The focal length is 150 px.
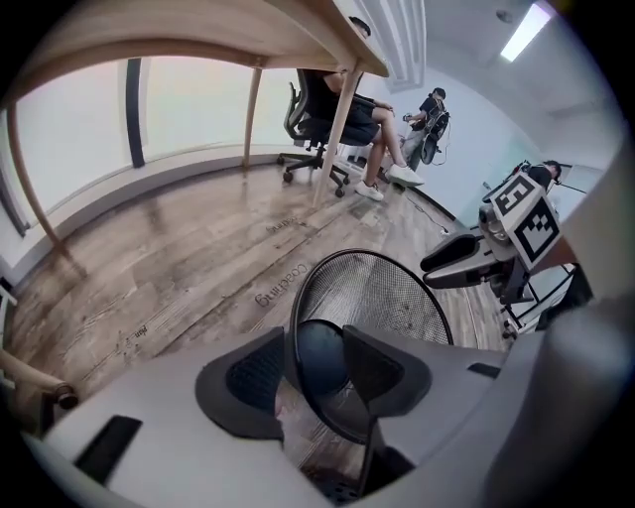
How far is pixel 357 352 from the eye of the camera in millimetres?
75

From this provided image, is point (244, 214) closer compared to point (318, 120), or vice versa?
point (244, 214)

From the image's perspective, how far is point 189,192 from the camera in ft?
1.920

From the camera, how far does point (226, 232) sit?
0.505m

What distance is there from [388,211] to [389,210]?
4.8 cm

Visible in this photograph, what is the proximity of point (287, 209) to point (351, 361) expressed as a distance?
0.718m

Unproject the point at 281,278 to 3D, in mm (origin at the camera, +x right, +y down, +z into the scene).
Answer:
(-103, 72, 456)

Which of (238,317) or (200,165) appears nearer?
(238,317)

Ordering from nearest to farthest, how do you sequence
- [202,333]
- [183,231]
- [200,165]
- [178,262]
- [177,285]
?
[202,333]
[177,285]
[178,262]
[183,231]
[200,165]

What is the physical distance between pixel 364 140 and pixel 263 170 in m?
0.735

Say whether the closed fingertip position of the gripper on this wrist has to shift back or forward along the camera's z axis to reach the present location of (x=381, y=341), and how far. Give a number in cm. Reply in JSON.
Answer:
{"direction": "back", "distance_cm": 4.7}

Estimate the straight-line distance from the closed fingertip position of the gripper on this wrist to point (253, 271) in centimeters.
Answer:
38.4

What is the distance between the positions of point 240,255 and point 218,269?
0.276 ft

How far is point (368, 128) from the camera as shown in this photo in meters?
0.784

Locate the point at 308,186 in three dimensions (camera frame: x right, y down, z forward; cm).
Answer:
(-4.5, -48.7, 99.8)

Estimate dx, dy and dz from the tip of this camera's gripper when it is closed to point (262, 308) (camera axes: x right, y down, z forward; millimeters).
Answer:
(-147, 89, 267)

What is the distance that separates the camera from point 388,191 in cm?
169.9

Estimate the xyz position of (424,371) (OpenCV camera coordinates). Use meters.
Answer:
(0.040, 0.042, 0.039)

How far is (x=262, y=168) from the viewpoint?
100.6 centimetres

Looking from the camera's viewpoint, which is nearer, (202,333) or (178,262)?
(202,333)

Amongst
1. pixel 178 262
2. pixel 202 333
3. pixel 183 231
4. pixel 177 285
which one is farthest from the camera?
pixel 183 231

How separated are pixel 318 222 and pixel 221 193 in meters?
0.514

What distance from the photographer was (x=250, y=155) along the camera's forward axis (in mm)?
937

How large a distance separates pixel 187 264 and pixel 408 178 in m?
1.295

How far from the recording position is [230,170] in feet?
2.802

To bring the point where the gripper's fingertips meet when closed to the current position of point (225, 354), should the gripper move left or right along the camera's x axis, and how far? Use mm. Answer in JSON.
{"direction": "left", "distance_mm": 45}

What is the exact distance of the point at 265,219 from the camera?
0.616 meters
